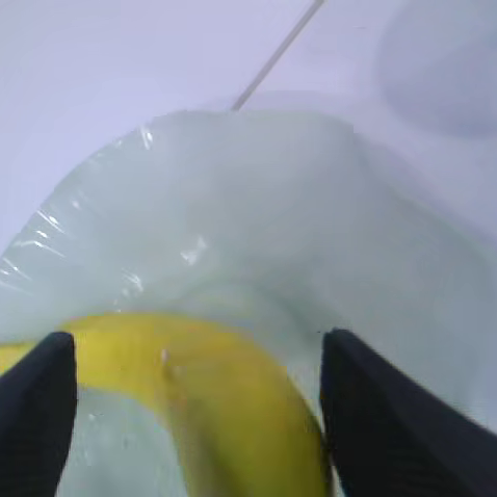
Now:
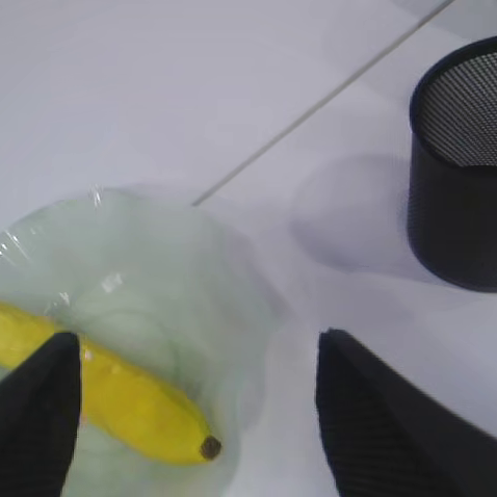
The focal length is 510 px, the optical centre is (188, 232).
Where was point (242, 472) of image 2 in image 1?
hidden
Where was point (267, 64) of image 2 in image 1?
out of view
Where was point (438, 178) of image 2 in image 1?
out of view
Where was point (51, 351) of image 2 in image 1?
on the gripper
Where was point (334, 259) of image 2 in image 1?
[461, 126]
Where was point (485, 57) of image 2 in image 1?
out of view
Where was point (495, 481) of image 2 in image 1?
on the gripper
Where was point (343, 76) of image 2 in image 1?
out of view
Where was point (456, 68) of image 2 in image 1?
out of view
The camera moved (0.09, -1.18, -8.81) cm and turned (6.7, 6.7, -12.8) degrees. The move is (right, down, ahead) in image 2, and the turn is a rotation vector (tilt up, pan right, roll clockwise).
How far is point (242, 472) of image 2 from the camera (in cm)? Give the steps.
Same point in image 1: hidden, so can't triangulate
Estimated depth ≈ 27.0 cm
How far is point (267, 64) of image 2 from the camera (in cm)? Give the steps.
Same point in image 1: out of view, so can't triangulate
Estimated depth ≈ 42.2 cm
